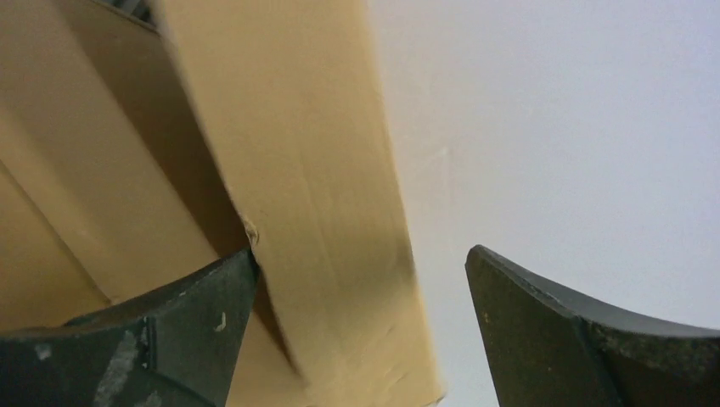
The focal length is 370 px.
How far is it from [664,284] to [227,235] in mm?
320

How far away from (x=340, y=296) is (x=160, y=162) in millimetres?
113

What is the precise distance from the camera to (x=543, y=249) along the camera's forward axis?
300mm

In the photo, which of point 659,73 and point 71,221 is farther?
point 659,73

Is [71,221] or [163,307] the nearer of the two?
[163,307]

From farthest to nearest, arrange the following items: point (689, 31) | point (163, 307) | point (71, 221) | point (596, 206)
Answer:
point (596, 206) → point (689, 31) → point (71, 221) → point (163, 307)

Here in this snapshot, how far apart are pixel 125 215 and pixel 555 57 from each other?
27.6 cm

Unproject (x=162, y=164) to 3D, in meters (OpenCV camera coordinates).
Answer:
(-0.101, -0.022, 0.184)

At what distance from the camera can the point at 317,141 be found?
0.437ft

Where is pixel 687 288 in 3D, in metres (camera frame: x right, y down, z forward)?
(0.247, 0.062, 0.277)

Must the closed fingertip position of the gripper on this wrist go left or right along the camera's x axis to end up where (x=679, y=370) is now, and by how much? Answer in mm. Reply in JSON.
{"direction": "right", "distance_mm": 45}

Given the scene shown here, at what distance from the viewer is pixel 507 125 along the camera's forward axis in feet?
0.890

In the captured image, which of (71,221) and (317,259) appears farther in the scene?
(71,221)

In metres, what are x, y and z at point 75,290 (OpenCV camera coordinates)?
(-0.137, 0.039, 0.172)

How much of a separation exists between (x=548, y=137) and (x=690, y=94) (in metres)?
0.083

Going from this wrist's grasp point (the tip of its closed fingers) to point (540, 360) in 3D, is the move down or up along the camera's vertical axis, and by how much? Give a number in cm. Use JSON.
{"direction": "down", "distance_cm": 1.8}

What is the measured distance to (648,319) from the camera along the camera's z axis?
0.242ft

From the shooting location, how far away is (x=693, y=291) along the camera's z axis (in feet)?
0.907

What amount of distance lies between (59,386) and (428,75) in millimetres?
270

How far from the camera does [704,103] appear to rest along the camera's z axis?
22.9 cm

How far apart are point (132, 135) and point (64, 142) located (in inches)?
1.17

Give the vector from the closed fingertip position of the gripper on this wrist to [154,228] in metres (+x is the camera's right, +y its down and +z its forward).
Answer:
(-0.105, -0.008, 0.035)

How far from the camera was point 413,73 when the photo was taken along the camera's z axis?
0.910 feet

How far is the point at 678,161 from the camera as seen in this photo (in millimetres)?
246

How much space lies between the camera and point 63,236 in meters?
0.178

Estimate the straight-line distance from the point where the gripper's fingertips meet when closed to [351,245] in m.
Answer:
0.006

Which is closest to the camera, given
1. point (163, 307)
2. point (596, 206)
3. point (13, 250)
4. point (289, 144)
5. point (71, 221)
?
point (163, 307)
